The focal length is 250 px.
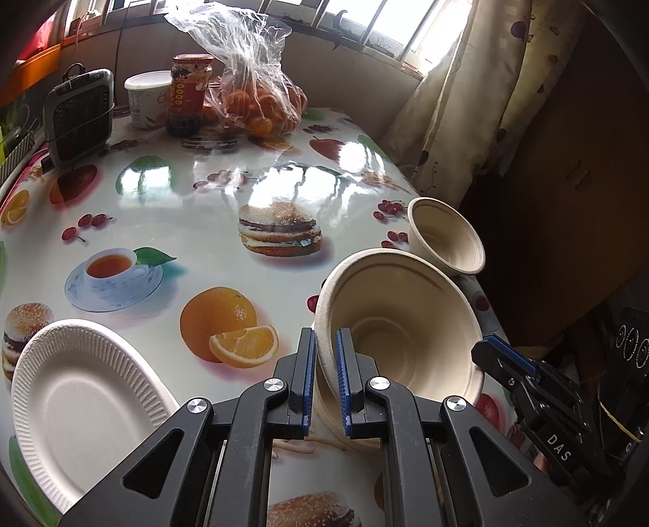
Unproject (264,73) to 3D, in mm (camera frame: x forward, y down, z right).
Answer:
(326, -349, -102)

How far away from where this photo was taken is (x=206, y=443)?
5.9 centimetres

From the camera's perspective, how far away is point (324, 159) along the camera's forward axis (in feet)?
1.290

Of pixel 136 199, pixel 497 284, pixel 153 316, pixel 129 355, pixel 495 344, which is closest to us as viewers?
pixel 129 355

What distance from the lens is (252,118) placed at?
340 mm

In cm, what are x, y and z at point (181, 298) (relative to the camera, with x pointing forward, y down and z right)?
(18.5, 2.2, -11.9)

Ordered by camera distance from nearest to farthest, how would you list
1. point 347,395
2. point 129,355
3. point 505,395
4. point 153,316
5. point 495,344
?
point 347,395 < point 129,355 < point 495,344 < point 153,316 < point 505,395

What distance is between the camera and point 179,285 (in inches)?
7.48

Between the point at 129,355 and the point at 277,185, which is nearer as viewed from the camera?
the point at 129,355

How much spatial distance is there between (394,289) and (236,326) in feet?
0.421

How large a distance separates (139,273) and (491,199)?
3.574 ft

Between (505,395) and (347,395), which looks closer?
(347,395)

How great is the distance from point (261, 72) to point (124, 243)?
35.7 cm

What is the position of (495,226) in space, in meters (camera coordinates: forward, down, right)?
(0.807, -0.184, 0.686)

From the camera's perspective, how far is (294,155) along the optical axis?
37.1cm

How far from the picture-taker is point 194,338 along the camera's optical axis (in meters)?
0.172

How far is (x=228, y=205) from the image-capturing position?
261mm

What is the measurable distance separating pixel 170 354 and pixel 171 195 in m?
0.181

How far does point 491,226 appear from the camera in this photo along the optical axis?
32.46 inches

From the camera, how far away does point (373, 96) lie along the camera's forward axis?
59.4 centimetres

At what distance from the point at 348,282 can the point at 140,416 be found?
167 mm

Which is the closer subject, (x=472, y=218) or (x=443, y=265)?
(x=443, y=265)

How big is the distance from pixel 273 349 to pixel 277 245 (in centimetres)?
11.0
